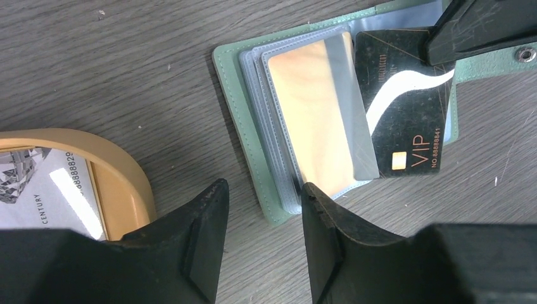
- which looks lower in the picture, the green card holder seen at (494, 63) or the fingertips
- the fingertips
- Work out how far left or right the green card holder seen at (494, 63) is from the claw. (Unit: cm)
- right by 13.2 cm
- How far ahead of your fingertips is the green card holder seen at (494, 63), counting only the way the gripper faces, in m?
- about 0.057 m
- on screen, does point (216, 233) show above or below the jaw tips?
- below
